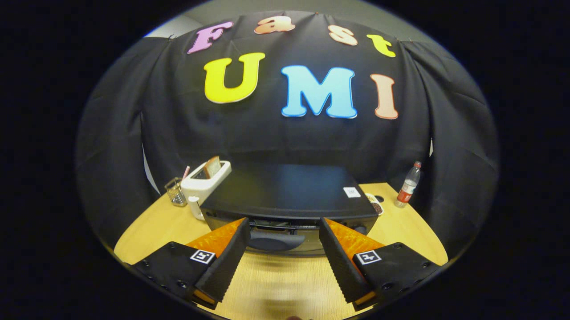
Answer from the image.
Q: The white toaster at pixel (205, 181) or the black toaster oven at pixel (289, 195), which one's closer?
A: The black toaster oven, by the look of it.
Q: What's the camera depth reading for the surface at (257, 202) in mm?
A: I'd estimate 237 mm.
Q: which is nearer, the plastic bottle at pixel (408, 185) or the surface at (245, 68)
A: The plastic bottle at pixel (408, 185), I think.
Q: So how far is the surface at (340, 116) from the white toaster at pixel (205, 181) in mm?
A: It's about 601 mm.
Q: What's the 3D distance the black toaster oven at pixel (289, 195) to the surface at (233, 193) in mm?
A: Approximately 112 mm.
